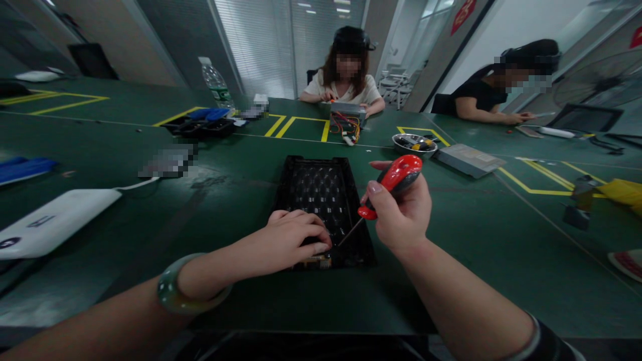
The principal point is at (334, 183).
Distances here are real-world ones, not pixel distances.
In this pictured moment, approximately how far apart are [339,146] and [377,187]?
0.487 m

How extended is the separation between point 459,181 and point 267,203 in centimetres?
56.3

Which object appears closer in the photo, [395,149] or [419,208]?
[419,208]

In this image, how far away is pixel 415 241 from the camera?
6.56 inches

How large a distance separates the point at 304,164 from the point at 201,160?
304 mm

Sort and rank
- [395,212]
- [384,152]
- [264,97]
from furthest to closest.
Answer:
[264,97], [384,152], [395,212]

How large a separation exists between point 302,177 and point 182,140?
0.561 m

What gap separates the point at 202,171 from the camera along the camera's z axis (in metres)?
0.415

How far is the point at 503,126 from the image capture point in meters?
1.033

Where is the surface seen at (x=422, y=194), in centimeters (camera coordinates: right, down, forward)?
(9.1, 1.5, 16.2)

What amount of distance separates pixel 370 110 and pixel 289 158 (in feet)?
2.140

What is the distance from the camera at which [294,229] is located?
0.208m

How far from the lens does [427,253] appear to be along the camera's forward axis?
17.5 cm

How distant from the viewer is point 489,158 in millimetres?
543

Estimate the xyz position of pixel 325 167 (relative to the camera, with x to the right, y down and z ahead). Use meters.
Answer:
(-0.031, -0.066, 0.475)

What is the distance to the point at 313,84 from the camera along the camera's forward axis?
3.300 ft

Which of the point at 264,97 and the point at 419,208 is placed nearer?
the point at 419,208

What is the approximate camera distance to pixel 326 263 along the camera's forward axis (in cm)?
23.7

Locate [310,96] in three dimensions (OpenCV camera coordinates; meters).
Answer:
(-0.155, -0.727, 0.976)

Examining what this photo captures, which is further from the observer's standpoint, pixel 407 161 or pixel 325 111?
pixel 325 111

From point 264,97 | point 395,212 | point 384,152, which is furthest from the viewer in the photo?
point 264,97

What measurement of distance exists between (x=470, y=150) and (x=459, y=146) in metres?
0.039

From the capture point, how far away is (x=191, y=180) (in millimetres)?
393
